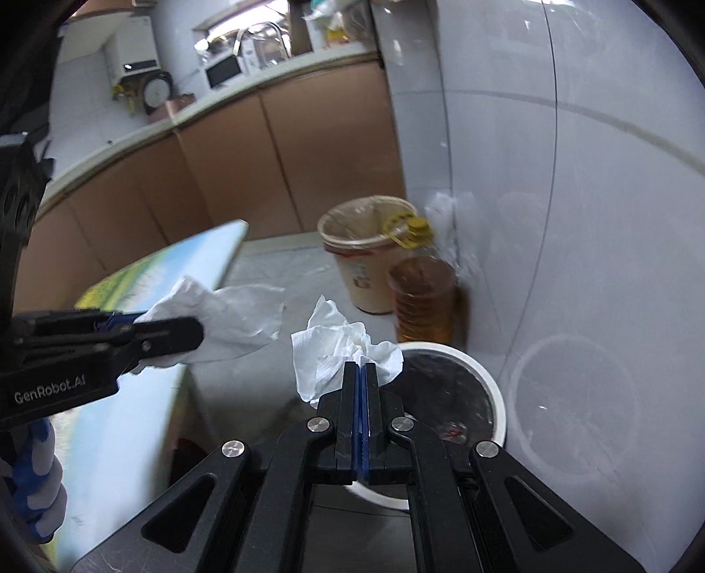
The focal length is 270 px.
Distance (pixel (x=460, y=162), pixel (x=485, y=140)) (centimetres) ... 24.0
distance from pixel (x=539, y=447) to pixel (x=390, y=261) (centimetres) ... 54.3
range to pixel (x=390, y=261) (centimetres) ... 66.6
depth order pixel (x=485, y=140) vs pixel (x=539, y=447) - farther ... pixel (x=485, y=140)
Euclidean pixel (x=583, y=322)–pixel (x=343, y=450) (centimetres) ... 17.2
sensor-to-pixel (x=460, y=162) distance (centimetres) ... 53.3
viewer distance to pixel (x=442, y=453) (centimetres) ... 6.4
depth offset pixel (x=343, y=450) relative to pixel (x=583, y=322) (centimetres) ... -6.6
